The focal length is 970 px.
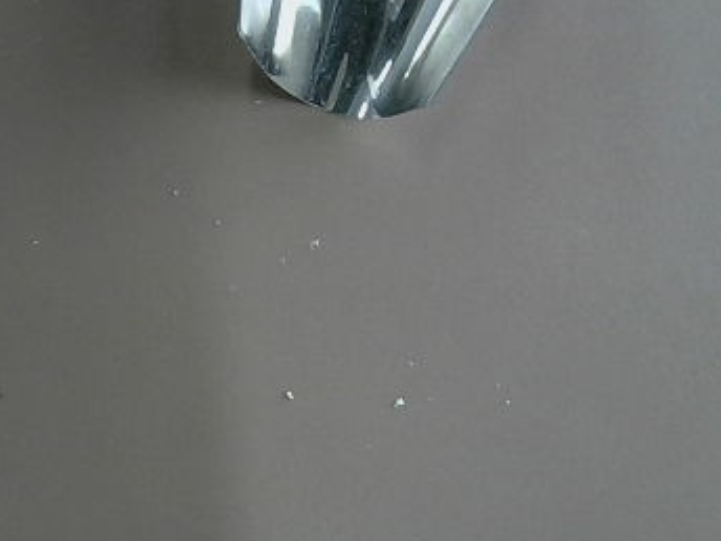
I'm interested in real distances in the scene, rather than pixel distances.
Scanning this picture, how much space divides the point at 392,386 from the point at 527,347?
0.05 meters

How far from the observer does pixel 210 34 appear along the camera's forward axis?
13.22 inches

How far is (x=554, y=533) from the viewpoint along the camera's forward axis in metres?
0.35

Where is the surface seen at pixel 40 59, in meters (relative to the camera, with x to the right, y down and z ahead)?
(-0.113, -0.075, 0.336)

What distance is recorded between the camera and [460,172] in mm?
341

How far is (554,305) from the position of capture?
34.5cm

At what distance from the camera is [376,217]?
1.122 ft

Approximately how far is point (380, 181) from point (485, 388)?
0.08m

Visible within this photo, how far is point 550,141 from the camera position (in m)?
0.34

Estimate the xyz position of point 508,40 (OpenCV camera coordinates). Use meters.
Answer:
(0.051, -0.079, 0.337)

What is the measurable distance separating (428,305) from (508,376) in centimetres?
3.8

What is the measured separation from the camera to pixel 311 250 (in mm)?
343

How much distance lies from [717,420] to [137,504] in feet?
0.69

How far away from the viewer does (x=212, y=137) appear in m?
0.34

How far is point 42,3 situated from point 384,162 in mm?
133

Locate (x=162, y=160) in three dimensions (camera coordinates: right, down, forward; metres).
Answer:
(-0.070, -0.039, 0.339)

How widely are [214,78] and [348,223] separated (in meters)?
0.07

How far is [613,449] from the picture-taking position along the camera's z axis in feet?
1.15
